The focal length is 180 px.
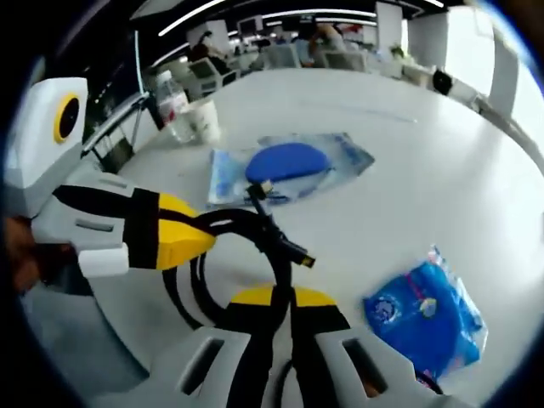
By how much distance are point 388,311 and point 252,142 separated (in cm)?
30.9

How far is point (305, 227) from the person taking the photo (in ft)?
0.605

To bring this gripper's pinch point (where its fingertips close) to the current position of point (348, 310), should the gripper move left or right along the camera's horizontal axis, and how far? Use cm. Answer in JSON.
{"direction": "right", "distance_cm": 4.7}

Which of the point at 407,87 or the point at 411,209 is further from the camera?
the point at 407,87

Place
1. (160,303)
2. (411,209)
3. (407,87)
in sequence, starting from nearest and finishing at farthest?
(160,303) → (411,209) → (407,87)

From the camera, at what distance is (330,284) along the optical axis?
0.145 m

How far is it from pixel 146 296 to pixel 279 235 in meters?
0.183

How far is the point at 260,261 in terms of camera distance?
0.550ft

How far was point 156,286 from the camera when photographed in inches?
6.24

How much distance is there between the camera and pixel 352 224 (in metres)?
0.178

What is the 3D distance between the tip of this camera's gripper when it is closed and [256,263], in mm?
52

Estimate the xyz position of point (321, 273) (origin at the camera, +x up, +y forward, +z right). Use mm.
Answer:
(-60, 153, 37)

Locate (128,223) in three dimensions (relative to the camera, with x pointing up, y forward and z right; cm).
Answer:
(-1.0, 8.1, -9.3)

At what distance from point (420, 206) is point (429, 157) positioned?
135 mm

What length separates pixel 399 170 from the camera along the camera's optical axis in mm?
217

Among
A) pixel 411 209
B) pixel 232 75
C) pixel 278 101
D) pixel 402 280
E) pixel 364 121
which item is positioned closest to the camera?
pixel 402 280

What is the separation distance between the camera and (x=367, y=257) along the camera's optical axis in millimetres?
154

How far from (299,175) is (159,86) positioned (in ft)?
1.156

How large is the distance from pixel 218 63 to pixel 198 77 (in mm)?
343

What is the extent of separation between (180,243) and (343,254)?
5.45 inches

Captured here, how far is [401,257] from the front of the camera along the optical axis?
0.146m

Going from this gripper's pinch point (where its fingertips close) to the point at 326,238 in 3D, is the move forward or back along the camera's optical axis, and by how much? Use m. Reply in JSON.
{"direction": "forward", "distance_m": 0.046}

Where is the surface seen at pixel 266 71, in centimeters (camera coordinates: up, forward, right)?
(76.9, 81.3, -8.1)

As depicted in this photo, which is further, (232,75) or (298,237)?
(232,75)

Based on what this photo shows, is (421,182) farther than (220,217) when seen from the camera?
Yes

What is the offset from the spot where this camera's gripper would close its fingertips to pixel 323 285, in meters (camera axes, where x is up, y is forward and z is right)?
(-0.014, 0.018, 0.026)

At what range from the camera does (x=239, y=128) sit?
0.346 m
